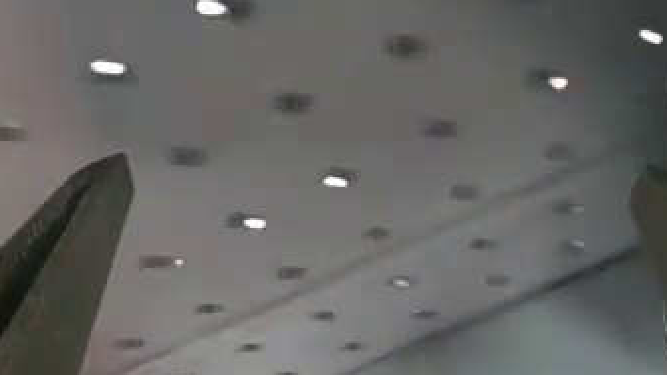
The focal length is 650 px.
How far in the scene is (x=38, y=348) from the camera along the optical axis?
0.290ft

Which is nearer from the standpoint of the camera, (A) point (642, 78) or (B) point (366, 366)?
(A) point (642, 78)

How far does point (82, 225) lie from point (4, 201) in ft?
0.150

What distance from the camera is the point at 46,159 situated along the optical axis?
0.134 m

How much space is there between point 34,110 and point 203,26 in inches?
1.43

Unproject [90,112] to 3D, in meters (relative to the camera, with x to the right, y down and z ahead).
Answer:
(-0.047, -0.015, 0.128)

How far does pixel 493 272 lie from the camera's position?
0.207m

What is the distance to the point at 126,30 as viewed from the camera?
4.62 inches

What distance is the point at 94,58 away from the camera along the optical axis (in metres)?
0.120

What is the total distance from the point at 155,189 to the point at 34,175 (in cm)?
2.5

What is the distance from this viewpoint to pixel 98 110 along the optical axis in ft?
0.419

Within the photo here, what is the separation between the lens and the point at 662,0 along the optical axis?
0.142 meters

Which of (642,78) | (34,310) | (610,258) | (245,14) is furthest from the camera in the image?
(610,258)

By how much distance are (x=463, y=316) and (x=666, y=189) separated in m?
0.120

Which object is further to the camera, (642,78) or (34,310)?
(642,78)

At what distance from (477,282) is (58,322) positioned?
144 millimetres

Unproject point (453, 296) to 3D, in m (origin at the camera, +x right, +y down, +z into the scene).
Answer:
(0.039, 0.036, 0.212)

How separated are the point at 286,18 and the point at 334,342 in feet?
0.403

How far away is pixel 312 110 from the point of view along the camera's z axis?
0.141m

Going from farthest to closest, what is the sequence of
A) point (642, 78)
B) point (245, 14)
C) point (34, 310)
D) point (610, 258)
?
point (610, 258), point (642, 78), point (245, 14), point (34, 310)

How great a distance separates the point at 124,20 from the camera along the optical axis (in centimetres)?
11.6

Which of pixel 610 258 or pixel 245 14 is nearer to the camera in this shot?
pixel 245 14

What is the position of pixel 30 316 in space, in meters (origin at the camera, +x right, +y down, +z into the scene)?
(-0.040, 0.017, 0.086)
